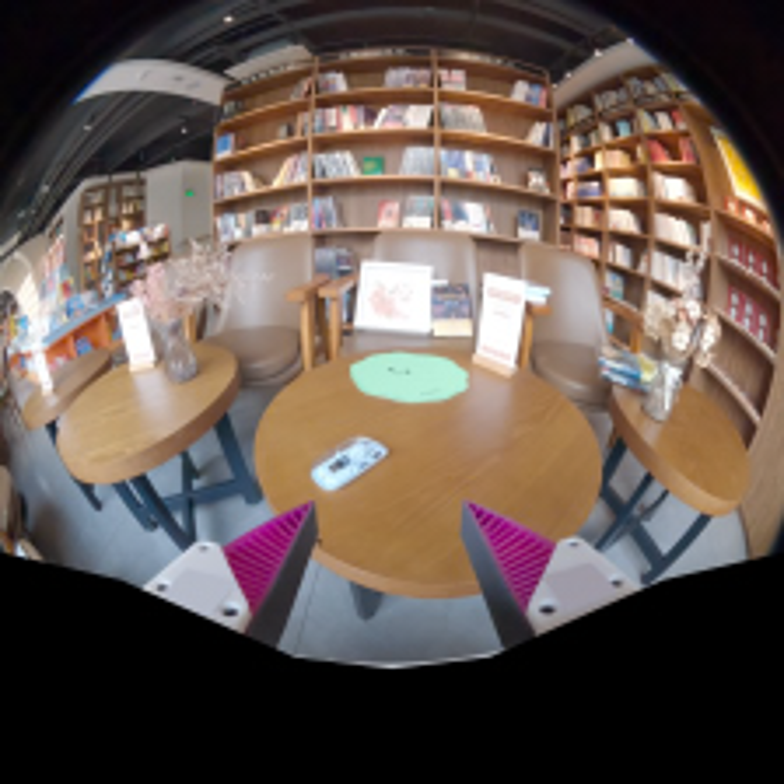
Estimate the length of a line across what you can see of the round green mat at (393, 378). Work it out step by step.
True size ≈ 24.7 cm
Opposite edges: (351, 378), (467, 378)
Size in the image = 467 − 351 = 116 px
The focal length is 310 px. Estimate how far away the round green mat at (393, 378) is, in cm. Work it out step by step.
Depth = focal length × true size ÷ size in the image = 310 × 24.7 ÷ 116 = 66.0 cm
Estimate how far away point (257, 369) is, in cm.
94.2
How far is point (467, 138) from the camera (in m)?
1.527
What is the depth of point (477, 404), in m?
0.567
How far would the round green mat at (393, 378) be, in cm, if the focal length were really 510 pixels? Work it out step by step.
Depth = focal length × true size ÷ size in the image = 510 × 24.7 ÷ 116 = 108.6 cm
